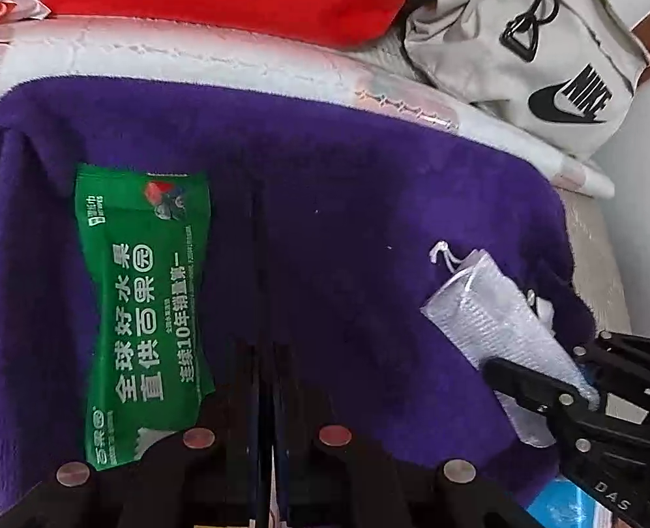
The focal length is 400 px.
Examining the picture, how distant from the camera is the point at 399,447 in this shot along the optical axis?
0.560 feet

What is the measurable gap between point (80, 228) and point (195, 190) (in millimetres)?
50

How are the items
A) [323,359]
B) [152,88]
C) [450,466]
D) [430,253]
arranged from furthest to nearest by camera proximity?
1. [430,253]
2. [323,359]
3. [152,88]
4. [450,466]

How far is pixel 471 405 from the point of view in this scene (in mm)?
201

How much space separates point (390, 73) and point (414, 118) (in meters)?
0.034

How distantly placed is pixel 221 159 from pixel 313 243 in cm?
5.6

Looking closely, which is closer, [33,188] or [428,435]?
[33,188]

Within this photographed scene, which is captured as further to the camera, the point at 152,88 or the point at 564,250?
the point at 564,250

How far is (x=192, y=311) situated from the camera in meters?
0.138

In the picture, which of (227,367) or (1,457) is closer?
(1,457)

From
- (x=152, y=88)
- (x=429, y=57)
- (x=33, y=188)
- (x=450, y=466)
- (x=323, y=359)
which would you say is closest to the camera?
(x=450, y=466)

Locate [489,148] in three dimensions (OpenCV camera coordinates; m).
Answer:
(0.112, -0.075, 0.245)

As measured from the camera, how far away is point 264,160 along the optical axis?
0.172 metres

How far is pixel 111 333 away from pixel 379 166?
0.149 m

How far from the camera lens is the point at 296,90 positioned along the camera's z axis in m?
0.169

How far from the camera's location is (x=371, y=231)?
20.3 centimetres

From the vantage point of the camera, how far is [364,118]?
18.6cm

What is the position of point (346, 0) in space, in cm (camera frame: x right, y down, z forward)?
(1.9, -16.0, 20.8)

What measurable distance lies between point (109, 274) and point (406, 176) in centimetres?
15.7

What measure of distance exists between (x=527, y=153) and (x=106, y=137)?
29.5 cm

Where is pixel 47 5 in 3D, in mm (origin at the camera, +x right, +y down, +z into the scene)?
(-148, -147, 148)

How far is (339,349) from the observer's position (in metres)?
0.172

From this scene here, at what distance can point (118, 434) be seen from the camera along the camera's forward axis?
0.109 meters
